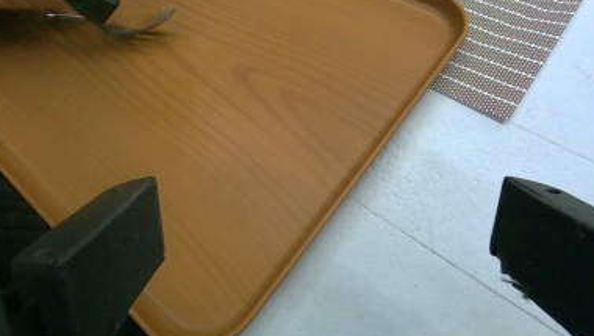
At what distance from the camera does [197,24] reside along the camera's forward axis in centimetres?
25.4

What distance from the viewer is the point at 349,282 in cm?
16.5

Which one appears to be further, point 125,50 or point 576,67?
point 125,50

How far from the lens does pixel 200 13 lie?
0.26 metres

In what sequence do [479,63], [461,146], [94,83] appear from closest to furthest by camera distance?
1. [461,146]
2. [479,63]
3. [94,83]

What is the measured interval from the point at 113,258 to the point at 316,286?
115 mm

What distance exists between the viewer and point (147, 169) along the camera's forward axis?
201 millimetres

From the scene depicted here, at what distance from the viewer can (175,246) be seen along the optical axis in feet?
0.58

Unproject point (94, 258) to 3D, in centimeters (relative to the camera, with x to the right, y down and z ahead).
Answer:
(-3.7, 1.7, 6.2)

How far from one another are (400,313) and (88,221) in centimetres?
13.9

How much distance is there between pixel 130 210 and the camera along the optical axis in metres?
0.07

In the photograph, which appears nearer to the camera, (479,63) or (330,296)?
(330,296)

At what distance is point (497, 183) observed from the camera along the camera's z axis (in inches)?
7.11

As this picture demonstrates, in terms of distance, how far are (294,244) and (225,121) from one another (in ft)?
0.29

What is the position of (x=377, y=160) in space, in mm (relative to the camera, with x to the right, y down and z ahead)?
(45, -4, 192)

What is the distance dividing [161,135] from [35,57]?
14.1cm

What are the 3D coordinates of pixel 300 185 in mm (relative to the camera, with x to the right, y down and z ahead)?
(2, 9, 186)

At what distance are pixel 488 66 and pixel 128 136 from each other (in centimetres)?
23.1

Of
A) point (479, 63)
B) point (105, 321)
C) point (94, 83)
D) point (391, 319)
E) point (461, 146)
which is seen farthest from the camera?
point (94, 83)

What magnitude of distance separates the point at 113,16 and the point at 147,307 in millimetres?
228

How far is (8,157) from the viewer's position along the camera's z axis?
215 mm

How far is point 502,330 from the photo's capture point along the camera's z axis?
5.90 inches

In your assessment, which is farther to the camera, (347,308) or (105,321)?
(347,308)
